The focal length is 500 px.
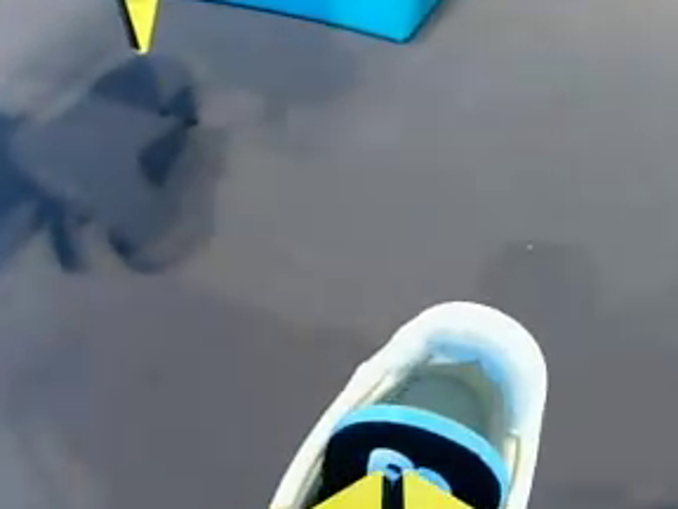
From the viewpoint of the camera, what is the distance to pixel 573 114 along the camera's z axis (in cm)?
33.2

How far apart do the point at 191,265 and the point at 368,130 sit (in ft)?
0.470

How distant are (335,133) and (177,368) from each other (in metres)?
0.179

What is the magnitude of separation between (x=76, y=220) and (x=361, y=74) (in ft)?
0.741

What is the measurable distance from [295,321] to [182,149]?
150 millimetres

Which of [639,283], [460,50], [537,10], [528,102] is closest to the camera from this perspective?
[639,283]

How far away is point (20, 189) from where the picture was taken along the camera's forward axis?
12.44 inches

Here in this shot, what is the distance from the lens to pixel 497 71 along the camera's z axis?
354 millimetres

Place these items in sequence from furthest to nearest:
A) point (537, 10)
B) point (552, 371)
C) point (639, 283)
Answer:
point (537, 10), point (639, 283), point (552, 371)

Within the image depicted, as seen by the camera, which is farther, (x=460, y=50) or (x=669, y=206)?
(x=460, y=50)

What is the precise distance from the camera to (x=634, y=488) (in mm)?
203

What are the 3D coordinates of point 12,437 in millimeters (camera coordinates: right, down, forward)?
(-193, 99, 228)

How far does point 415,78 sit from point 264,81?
111 millimetres

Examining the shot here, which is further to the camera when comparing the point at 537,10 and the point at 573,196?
the point at 537,10

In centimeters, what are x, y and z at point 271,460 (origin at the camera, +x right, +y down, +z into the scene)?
(-3.4, 9.8, 22.2)

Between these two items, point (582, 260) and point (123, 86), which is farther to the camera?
point (123, 86)

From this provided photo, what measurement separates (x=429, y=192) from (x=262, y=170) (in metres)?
0.105

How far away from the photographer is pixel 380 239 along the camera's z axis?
28.1 centimetres

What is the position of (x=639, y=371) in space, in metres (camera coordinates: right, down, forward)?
(0.167, 0.064, 0.235)

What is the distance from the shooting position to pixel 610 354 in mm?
241

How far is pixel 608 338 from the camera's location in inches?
9.67

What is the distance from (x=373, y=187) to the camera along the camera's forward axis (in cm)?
30.0

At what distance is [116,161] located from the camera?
0.321m
